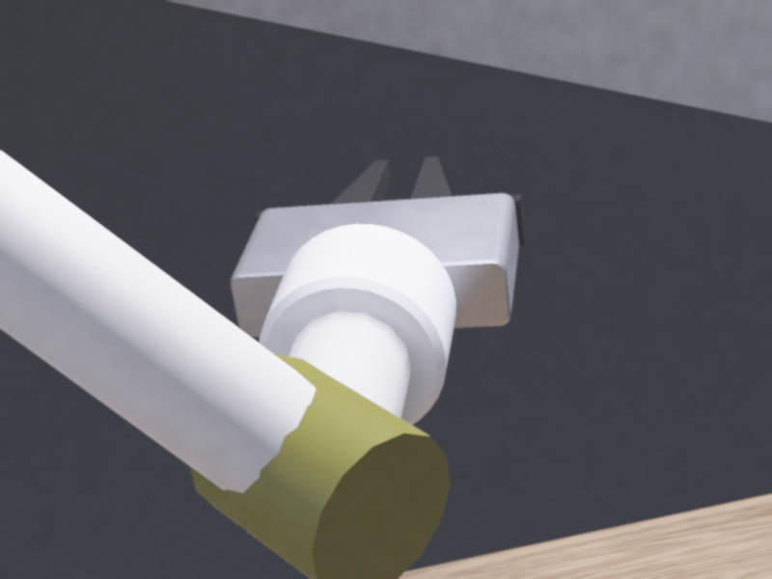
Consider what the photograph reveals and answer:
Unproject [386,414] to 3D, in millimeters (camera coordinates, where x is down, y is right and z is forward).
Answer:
(40, 0, 488)

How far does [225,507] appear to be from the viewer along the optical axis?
0.498m

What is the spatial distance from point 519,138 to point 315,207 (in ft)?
9.110

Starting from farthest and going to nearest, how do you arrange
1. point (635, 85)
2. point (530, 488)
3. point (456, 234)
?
point (635, 85) → point (530, 488) → point (456, 234)

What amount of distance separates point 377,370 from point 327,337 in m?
0.024

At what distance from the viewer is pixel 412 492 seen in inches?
19.15

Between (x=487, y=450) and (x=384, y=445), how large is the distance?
1.742 meters

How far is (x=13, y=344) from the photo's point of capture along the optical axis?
239.2cm

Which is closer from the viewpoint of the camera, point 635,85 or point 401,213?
point 401,213

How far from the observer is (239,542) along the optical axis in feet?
6.404

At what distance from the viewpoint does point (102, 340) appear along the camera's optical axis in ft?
1.534

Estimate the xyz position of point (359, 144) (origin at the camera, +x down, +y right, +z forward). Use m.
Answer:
(-0.314, -0.057, 3.300)

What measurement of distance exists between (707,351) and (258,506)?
83.31 inches

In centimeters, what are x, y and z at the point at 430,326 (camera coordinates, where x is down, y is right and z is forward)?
(1.3, 1.6, 55.3)

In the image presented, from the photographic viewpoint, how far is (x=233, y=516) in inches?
19.56

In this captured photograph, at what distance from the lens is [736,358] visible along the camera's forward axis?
250.1 centimetres

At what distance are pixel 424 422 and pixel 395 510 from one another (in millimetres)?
1775

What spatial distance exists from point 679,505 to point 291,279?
1617 mm

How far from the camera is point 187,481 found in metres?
2.073

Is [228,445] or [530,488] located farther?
[530,488]

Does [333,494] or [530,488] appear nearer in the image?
[333,494]

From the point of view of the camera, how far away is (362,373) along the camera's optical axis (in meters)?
0.519

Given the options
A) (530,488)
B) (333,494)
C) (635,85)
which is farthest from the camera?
(635,85)
